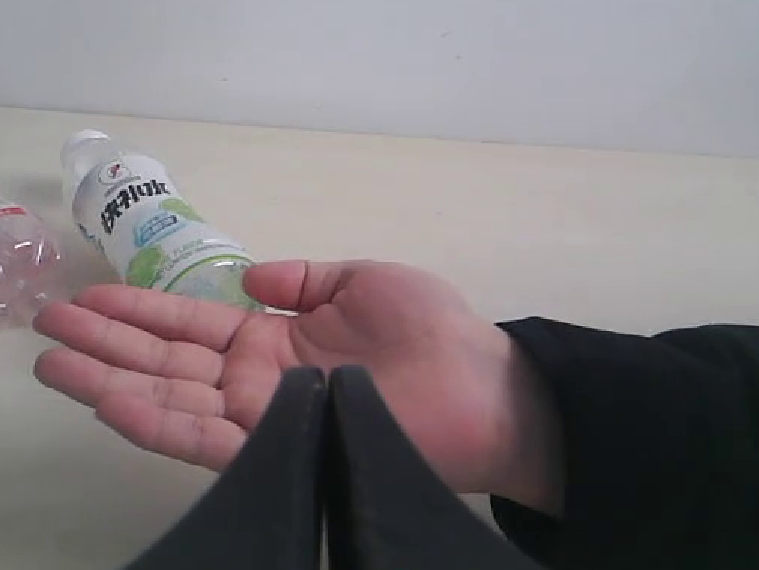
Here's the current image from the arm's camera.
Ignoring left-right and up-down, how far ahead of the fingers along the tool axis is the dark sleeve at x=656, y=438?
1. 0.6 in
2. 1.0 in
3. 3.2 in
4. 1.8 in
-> 3. 3.2 in
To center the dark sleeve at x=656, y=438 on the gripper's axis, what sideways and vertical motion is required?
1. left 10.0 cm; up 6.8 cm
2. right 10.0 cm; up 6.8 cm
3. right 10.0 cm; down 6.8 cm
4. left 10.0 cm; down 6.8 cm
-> 3. right 10.0 cm; down 6.8 cm
